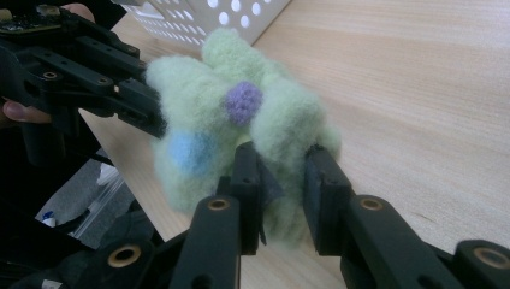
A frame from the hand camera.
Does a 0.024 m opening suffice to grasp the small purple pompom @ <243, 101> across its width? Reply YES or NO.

YES

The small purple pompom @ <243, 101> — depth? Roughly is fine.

0.09 m

